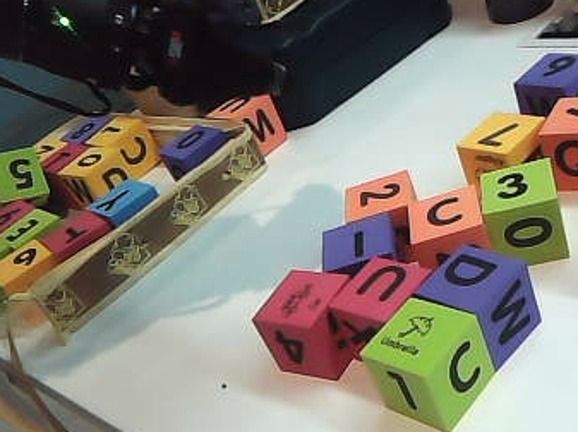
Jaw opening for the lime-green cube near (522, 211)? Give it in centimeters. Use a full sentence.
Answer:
Measured across, the lime-green cube near (522, 211) comes to 4.9 cm.
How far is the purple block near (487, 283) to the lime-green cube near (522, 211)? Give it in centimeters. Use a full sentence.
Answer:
The distance separating the purple block near (487, 283) and the lime-green cube near (522, 211) is roughly 7.7 cm.
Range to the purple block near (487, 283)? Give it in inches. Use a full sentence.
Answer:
The camera sees the purple block near (487, 283) at a depth of 18.1 in.
